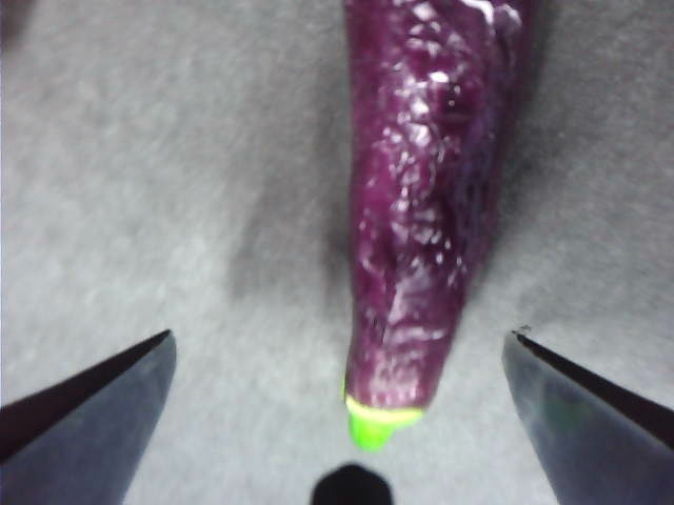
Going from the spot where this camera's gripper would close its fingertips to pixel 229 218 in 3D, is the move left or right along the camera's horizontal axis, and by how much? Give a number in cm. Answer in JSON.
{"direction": "left", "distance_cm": 3.5}

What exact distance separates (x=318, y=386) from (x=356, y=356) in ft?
0.13

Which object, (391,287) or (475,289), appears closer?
(391,287)

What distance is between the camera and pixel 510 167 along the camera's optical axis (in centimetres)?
13.2

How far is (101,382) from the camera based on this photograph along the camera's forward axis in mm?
96

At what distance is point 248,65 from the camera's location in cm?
12.8

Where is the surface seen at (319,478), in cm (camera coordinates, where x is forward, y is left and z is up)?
(17.2, 0.9, -8.2)

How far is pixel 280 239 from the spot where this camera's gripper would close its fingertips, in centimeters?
3.7

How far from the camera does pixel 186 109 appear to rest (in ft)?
0.43

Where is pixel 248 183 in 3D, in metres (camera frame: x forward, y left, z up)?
(0.138, 0.028, 0.020)

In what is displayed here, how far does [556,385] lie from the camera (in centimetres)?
10.8

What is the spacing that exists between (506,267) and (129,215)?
0.374 ft

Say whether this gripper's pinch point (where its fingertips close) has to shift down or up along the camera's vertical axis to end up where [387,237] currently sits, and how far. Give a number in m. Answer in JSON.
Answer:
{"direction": "up", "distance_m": 0.029}

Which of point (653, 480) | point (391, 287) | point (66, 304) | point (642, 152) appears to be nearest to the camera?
point (653, 480)

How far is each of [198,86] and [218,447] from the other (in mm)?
122

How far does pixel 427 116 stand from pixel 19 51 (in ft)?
0.38

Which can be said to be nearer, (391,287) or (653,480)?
(653,480)

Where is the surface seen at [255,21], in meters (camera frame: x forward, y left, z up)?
(0.124, 0.023, 0.060)

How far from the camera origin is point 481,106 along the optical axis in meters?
0.09

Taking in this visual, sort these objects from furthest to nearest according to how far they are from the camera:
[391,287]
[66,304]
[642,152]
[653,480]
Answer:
[66,304]
[642,152]
[391,287]
[653,480]

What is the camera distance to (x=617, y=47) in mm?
121

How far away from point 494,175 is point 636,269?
0.07 metres

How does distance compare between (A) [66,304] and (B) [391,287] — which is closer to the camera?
(B) [391,287]

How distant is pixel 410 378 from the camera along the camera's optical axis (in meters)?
0.12

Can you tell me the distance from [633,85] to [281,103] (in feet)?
0.30

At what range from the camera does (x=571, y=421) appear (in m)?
0.10

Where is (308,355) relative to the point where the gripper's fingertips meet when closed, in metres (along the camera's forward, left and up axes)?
(0.022, 0.012, -0.008)
